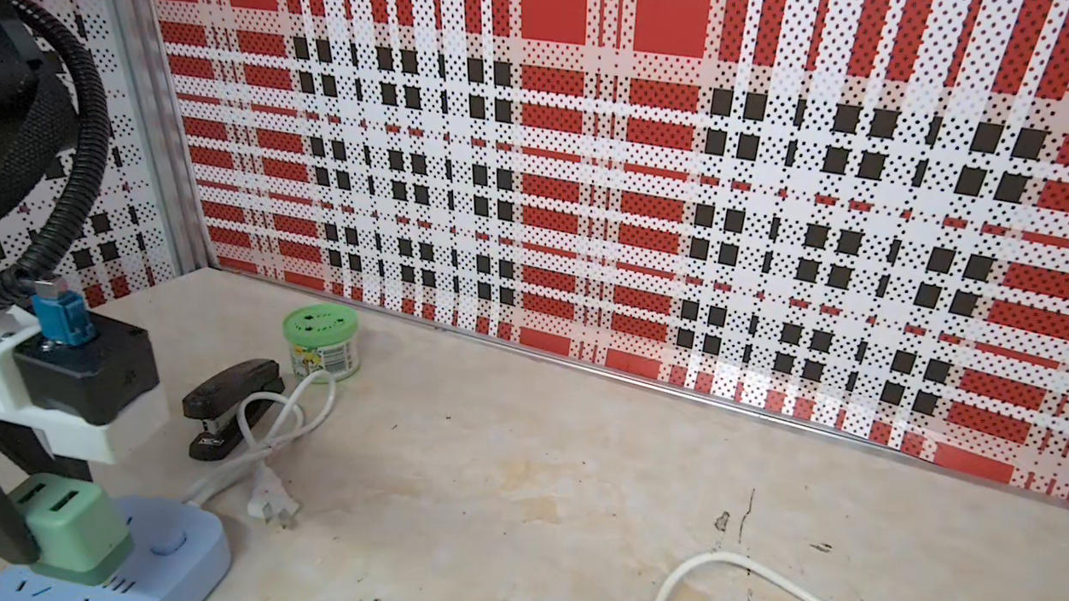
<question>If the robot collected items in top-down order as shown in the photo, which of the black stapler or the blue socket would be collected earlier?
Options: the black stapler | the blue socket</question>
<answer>the black stapler</answer>
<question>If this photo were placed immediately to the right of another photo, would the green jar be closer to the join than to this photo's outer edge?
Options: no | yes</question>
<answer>yes</answer>
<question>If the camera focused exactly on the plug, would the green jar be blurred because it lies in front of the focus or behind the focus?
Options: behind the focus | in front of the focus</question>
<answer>behind the focus</answer>
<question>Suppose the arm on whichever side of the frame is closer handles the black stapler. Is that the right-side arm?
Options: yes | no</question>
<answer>no</answer>
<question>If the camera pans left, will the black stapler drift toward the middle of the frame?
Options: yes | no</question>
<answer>yes</answer>
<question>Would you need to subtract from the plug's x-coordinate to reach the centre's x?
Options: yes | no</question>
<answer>no</answer>
